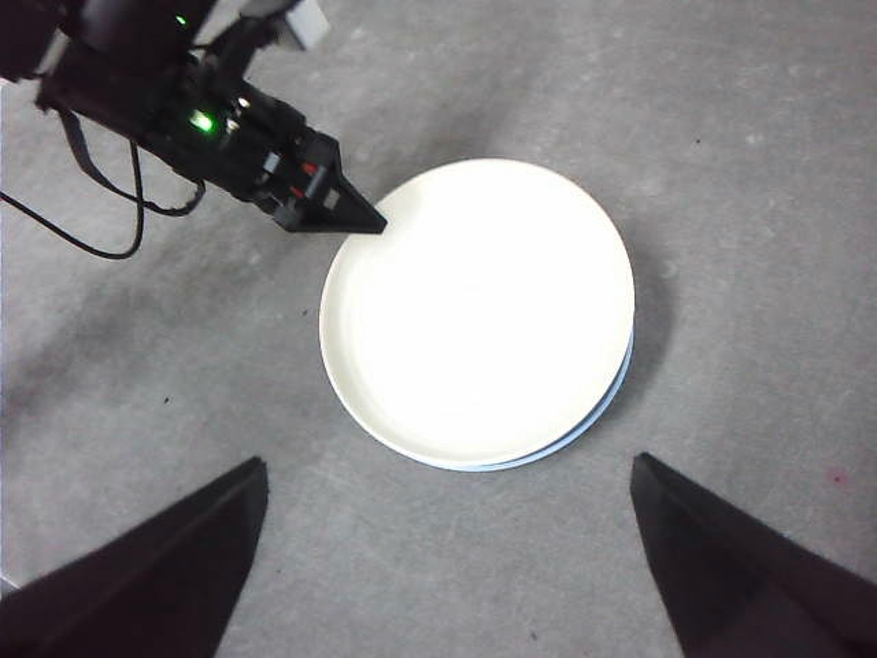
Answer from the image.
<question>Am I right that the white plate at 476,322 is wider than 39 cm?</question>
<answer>nope</answer>
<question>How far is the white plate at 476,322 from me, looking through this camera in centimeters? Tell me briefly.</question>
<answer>The depth is 41.5 cm.</answer>
